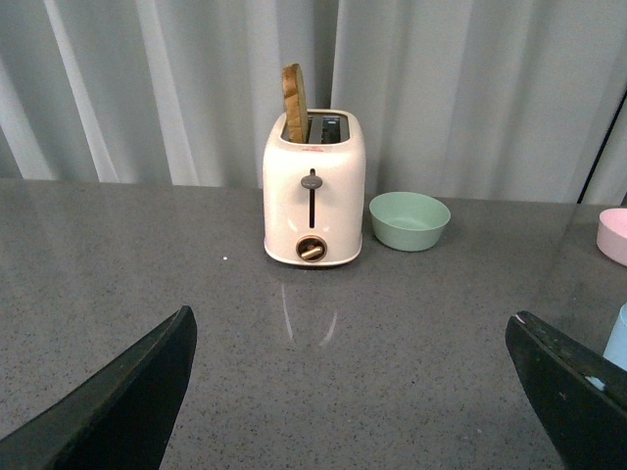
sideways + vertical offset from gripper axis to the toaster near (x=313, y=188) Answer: left 0.7 centimetres, then down 10.1 centimetres
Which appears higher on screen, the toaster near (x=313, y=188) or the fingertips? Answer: the toaster near (x=313, y=188)
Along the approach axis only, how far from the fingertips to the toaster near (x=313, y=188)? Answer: 33.4 centimetres
